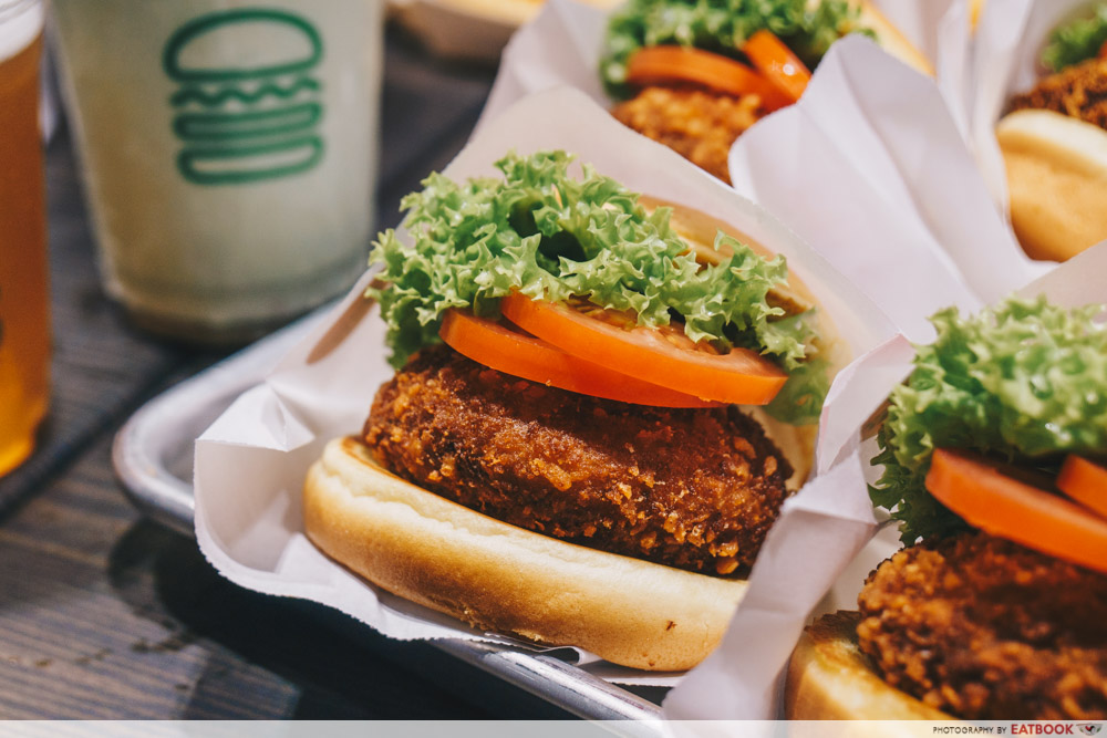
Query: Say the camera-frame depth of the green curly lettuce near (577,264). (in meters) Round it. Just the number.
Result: 0.30
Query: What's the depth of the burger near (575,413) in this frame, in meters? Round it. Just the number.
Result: 0.31
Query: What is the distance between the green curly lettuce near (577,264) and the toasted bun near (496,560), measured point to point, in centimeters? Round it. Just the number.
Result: 7
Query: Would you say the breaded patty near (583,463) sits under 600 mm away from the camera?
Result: Yes.
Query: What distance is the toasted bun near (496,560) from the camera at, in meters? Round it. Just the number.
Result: 0.30
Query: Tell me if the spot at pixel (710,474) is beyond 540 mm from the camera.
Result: No.
